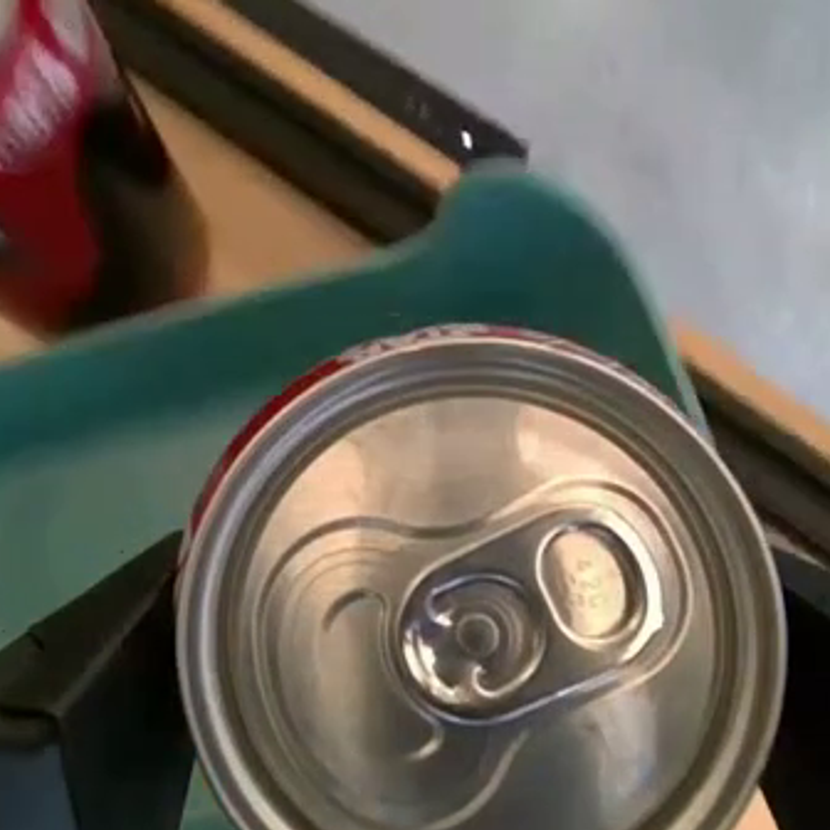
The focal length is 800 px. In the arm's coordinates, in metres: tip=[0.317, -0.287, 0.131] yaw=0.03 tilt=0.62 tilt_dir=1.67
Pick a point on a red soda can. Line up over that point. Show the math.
Red soda can: pixel (473, 616)
Spot straight below the gripper: (477, 582)
Error right in the image ≈ -0.002 m
Error up in the image ≈ -0.006 m
Image right, in the arm's axes = (cos(yaw), sin(yaw)) = (cos(0.03), sin(0.03)) = (1.000, 0.030)
Image up, in the arm's axes = (-sin(yaw), cos(yaw)) = (-0.030, 1.000)
Move = error right × image right + error up × image up = -0.002 × (1.000, 0.030) + (-0.006) × (-0.030, 1.000) = (-0.002, -0.006) m
Target = tip + move = (0.317, -0.287) + (-0.002, -0.006) = (0.315, -0.293) m
Distance to move = √((-0.002)² + (-0.006)²) = 0.006 m
Lined up before the move (within 0.02 m)? 0.006 < 0.02, so yes
